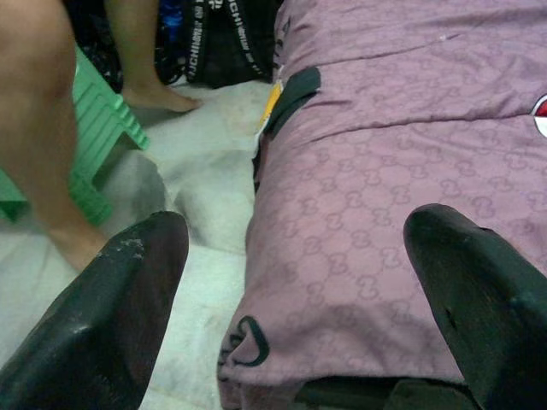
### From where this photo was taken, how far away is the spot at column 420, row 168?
It's 264 millimeters away.

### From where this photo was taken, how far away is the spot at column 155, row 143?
It's 1001 millimeters away.

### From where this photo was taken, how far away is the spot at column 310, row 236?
It's 251 millimeters away.

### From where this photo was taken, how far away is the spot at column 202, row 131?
It's 1002 millimeters away.

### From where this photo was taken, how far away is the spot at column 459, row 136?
It's 278 millimeters away.

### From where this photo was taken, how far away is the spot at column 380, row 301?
It's 210 millimeters away.

